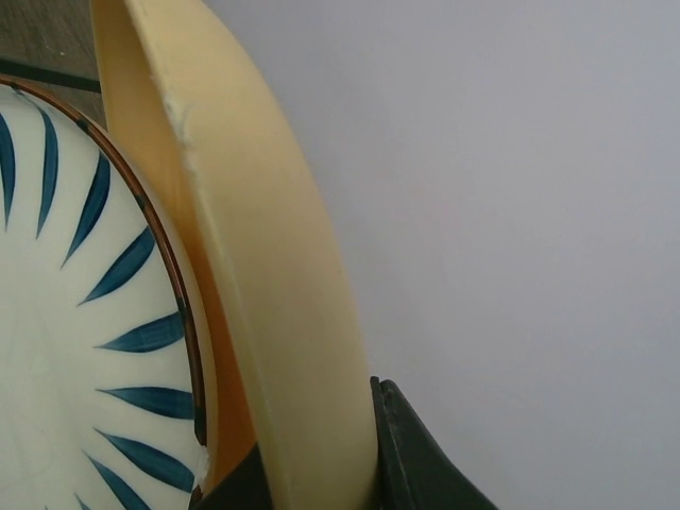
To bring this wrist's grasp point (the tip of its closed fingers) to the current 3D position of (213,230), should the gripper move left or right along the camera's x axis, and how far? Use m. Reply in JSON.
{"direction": "left", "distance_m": 0.018}

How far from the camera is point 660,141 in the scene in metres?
0.284

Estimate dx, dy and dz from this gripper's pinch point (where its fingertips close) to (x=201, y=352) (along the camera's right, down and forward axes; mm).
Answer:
(-36, -10, 10)

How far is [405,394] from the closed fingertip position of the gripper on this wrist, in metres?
0.375

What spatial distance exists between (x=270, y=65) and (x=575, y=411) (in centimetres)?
44.3

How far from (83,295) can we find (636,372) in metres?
0.381

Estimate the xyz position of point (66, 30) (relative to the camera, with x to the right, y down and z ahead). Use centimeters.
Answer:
(-24.6, -20.4, 37.2)

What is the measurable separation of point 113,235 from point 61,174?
0.027 meters

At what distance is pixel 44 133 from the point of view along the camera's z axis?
0.126 m

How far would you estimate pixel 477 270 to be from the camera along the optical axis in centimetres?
37.2

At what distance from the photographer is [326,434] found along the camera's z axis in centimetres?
6.1

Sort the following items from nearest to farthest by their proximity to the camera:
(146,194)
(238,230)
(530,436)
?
(238,230), (146,194), (530,436)

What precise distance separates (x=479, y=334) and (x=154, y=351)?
0.327 metres

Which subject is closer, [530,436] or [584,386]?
[584,386]

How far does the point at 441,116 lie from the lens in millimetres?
357

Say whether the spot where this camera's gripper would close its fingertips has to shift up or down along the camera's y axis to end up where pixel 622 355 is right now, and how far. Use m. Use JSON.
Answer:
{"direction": "down", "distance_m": 0.046}

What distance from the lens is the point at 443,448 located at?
1.428 feet

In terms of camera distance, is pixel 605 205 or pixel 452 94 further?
pixel 452 94

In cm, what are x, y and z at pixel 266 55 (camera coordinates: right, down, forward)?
(-7.6, -21.0, 43.5)

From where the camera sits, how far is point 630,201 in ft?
0.987

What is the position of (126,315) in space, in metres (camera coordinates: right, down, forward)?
(-0.063, 0.018, 0.123)

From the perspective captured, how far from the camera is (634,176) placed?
0.296 metres

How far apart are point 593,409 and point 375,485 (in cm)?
36.4

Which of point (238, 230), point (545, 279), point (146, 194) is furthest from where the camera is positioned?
point (545, 279)

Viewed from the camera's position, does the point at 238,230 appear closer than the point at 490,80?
Yes

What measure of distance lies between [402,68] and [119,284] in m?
0.321

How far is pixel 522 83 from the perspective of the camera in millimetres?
319
